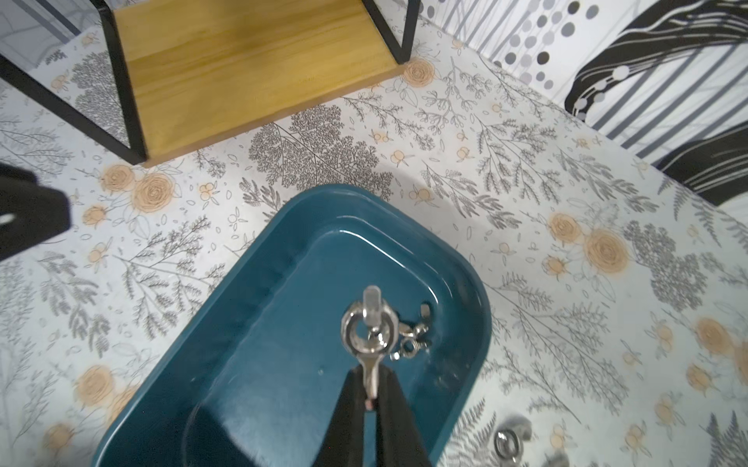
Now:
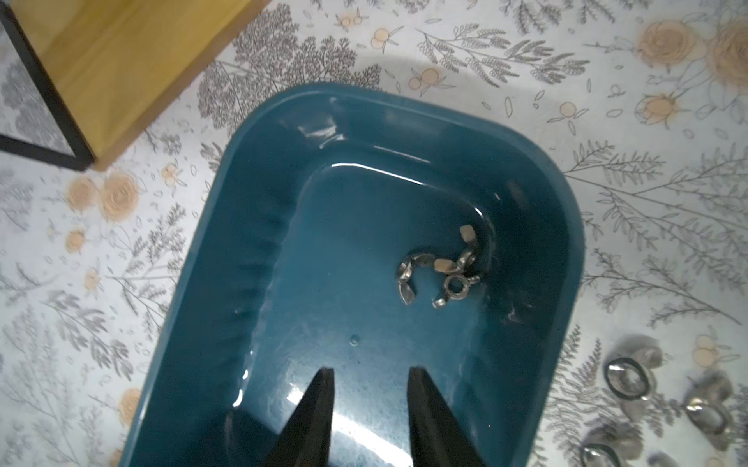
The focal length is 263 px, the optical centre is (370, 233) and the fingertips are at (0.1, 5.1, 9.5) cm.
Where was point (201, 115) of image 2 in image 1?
[250, 157]
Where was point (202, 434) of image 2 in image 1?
[170, 421]
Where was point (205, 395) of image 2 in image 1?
[185, 387]
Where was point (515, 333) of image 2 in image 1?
[441, 394]
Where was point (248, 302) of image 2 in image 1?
[247, 316]
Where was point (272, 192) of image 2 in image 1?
[297, 239]
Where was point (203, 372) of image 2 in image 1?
[195, 363]
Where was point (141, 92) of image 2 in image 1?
[208, 123]
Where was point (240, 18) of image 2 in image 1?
[304, 104]
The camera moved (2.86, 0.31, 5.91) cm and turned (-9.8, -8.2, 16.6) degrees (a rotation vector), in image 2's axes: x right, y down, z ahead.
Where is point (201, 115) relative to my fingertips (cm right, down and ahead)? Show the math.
Same point in image 1: (250, 157)
Lens distortion: small
With the camera's turn undone = (250, 157) rotated by (9.8, 8.2, -16.6) degrees = (265, 145)
Parallax in x = 265 − 201 = 64 px
Pixels from centre = 265 − 370 = -105 px
Depth = (focal length × move right − pixels from centre × move ahead) / parallax = (263 × 2.86 − (-105) × 5.91) / 64 = (752.18 − (-620.55)) / 64 = 1372.73 / 64 = 21.4 cm
Right of the camera ≈ -13.7 cm
Down from the camera ≈ -9.0 cm
From the fingertips = (right, down, depth) − fingertips = (-13.7, -9.0, 21.4) − (0.1, 5.1, 9.5) = (-13.8, -14.1, 11.9) cm
Would the fingertips close on that exact spot? no
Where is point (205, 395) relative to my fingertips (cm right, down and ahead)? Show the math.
Same point in image 1: (185, 387)
Lens distortion: small
With the camera's turn undone = (185, 387) rotated by (9.8, 8.2, -16.6) degrees = (285, 357)
Parallax in x = 285 − 205 = 80 px
Pixels from centre = 285 − 370 = -85 px
Depth = (focal length × move right − pixels from centre × move ahead) / parallax = (263 × 2.86 − (-85) × 5.91) / 80 = (752.18 − (-502.35)) / 80 = 1254.53 / 80 = 15.7 cm
Right of the camera ≈ -9.9 cm
Down from the camera ≈ 9.1 cm
From the fingertips = (right, down, depth) − fingertips = (-9.9, 9.1, 15.7) − (0.1, 5.1, 9.5) = (-10.0, 4.0, 6.2) cm
Would the fingertips close on that exact spot? no
